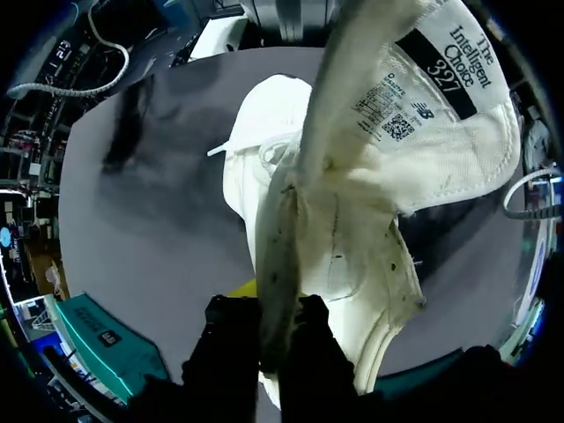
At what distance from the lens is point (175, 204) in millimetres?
258

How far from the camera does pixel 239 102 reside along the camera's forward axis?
0.811 feet

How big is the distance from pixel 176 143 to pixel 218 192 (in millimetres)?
118

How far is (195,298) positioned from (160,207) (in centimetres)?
15.6

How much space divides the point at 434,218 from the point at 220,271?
331 millimetres

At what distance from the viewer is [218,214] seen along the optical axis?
0.818ft

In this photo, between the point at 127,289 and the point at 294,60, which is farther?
the point at 127,289

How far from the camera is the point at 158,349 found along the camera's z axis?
0.270m

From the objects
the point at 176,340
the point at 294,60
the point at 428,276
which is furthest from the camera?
the point at 176,340

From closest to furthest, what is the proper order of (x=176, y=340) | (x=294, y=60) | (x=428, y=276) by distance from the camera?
(x=428, y=276) → (x=294, y=60) → (x=176, y=340)

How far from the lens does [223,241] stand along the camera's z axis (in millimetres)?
248

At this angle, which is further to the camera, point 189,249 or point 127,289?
point 127,289

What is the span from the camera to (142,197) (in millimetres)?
269

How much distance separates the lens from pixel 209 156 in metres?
0.252

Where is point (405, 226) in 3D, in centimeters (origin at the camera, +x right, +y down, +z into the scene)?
(18.2, 2.1, 21.4)

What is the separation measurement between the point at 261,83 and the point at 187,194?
0.205 m

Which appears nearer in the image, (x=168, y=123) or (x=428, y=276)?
(x=428, y=276)

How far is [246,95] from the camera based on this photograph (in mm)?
246

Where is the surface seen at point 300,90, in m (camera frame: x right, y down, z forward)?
(0.036, -0.176, 0.231)

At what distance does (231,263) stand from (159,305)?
188mm

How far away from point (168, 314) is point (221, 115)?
355 mm

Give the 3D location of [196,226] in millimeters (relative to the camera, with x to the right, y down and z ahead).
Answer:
(-114, 22, 253)

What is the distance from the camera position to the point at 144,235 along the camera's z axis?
10.53 inches
